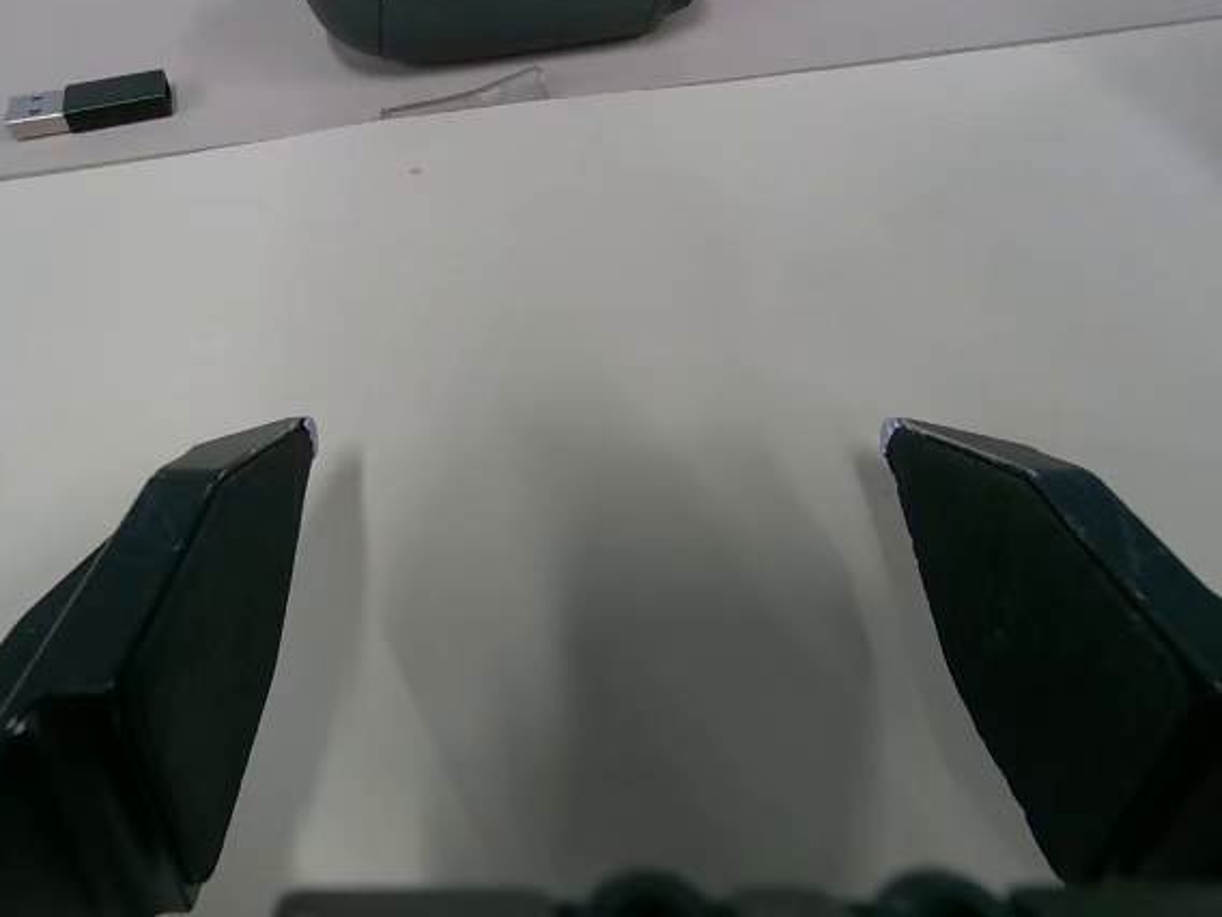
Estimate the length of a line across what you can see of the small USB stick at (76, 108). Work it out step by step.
Real size ≈ 3.3 cm
Edges: (2, 122), (173, 91)
Size in pixels = √((173 − 2)² + (122 − 91)²) = 174 px
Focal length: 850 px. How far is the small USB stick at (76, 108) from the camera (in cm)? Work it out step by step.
Distance from the camera = focal length × real size / size in pixels = 850 × 3.3 / 174 = 16.1 cm
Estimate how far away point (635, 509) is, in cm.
10.9
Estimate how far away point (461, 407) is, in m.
0.118
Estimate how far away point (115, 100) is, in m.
0.166
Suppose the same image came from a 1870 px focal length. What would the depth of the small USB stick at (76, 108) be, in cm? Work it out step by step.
Distance from the camera = focal length × real size / size in pixels = 1870 × 3.3 / 174 = 35.5 cm
